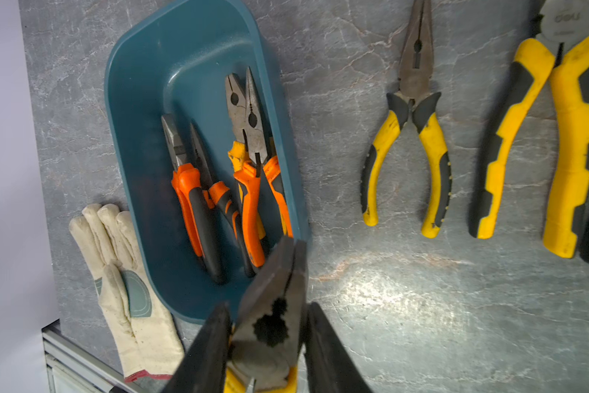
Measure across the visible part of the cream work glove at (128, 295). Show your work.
Actual span ≈ 24.8 cm
Endpoints: (94, 204), (160, 378)
Apparent span = √((160 − 94)² + (378 − 204)²) = 186 px
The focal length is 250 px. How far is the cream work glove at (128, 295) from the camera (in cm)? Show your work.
Distance = focal length × actual span ÷ apparent span = 250 × 24.8 ÷ 186 = 33.3 cm
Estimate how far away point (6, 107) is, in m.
0.41
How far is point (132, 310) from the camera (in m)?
0.36
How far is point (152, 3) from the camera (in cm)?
27.9
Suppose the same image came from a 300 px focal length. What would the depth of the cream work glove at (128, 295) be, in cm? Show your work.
Distance = focal length × actual span ÷ apparent span = 300 × 24.8 ÷ 186 = 40.0 cm
